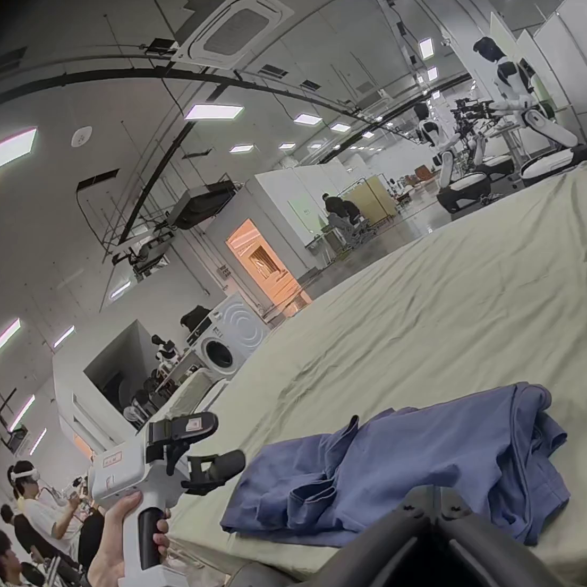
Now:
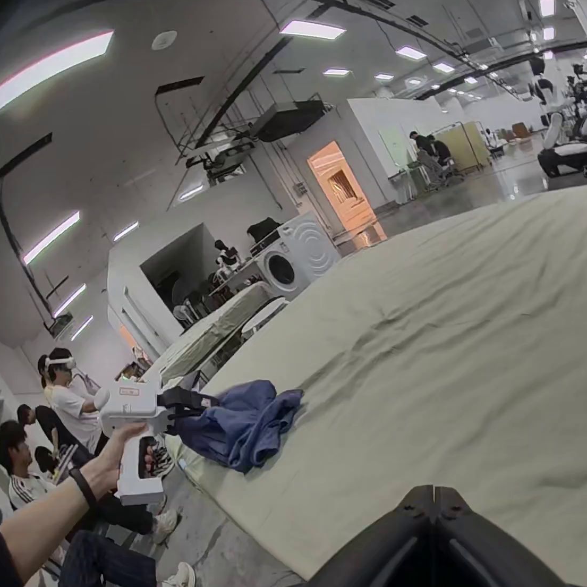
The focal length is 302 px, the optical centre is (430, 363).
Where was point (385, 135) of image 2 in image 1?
[296, 205]
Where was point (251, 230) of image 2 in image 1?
[183, 320]
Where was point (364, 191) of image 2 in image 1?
[285, 263]
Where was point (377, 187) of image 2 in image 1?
[297, 257]
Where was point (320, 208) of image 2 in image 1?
[246, 287]
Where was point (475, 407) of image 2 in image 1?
[357, 411]
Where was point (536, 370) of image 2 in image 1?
[396, 374]
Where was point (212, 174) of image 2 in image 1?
[138, 269]
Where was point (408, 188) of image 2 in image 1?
[326, 252]
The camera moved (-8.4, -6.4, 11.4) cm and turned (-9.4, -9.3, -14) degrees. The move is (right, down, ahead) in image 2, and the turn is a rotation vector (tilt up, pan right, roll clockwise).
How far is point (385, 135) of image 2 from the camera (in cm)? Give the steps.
Same point in image 1: (296, 205)
Lens distortion: too large to triangulate
Estimated depth ≈ 623.8 cm
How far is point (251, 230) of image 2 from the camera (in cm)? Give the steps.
Same point in image 1: (183, 320)
Lens distortion: too large to triangulate
Estimated depth ≈ 255.6 cm
